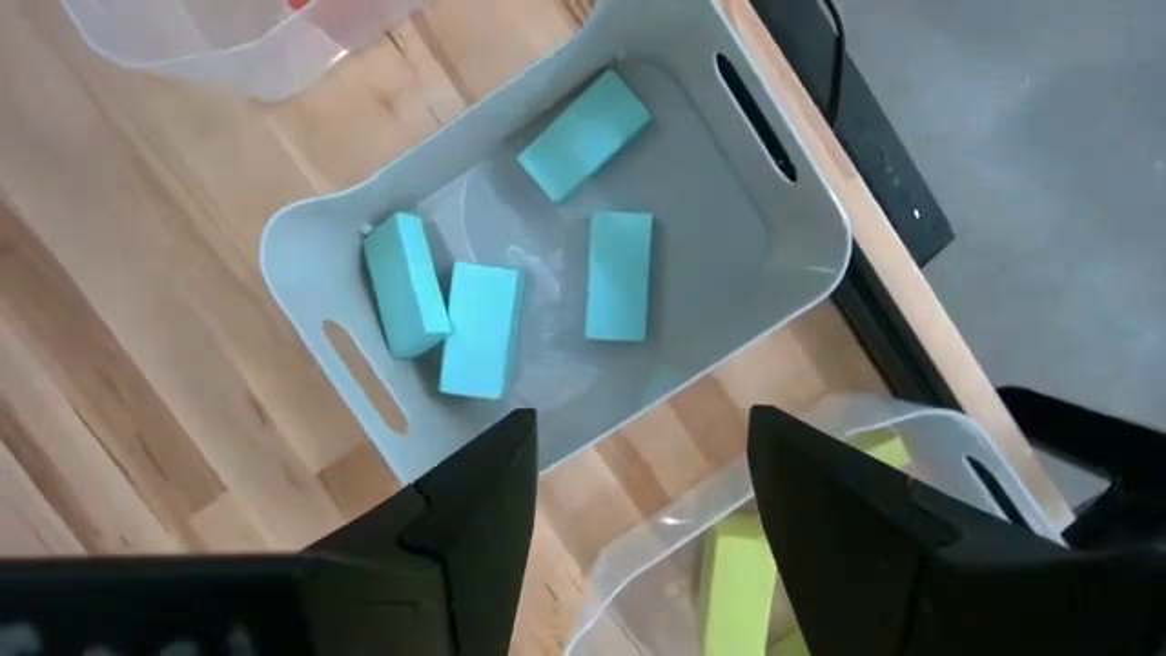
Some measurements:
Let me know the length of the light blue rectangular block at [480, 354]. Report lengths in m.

0.059 m

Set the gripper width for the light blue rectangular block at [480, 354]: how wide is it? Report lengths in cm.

2.8 cm

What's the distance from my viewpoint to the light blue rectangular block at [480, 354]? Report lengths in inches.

10.7 in

